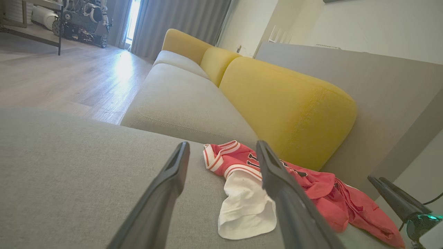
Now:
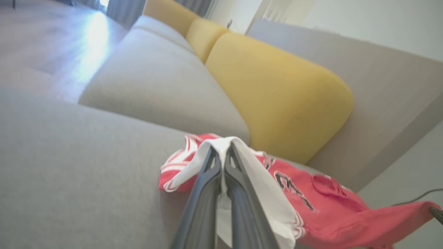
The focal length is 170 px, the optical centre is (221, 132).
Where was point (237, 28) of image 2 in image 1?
[246, 52]
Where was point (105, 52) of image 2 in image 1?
[132, 84]
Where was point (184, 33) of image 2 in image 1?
[199, 61]
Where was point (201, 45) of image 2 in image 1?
[215, 70]
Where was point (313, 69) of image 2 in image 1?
[313, 83]
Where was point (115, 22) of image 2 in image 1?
[138, 58]
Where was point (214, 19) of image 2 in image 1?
[225, 46]
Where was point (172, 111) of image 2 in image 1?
[192, 129]
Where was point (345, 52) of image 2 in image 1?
[345, 64]
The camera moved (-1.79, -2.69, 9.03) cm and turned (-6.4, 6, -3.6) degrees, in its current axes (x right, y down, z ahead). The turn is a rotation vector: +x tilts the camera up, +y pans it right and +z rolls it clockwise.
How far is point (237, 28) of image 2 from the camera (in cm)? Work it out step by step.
Same point in image 1: (246, 52)
Lens distortion: small
Without the rotation = (246, 52) rotated by (6.4, -6, 3.6) degrees = (235, 30)
Parallax in x = 235 - 237 = -2 px, too small to triangulate
Estimated depth ~ 183.8 cm
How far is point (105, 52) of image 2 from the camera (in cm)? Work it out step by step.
Same point in image 1: (132, 84)
Lens distortion: small
Without the rotation = (132, 84) rotated by (6.4, -6, 3.6) degrees = (108, 52)
Parallax in x = 108 - 105 = 3 px, too small to triangulate
Estimated depth ~ 146.2 cm
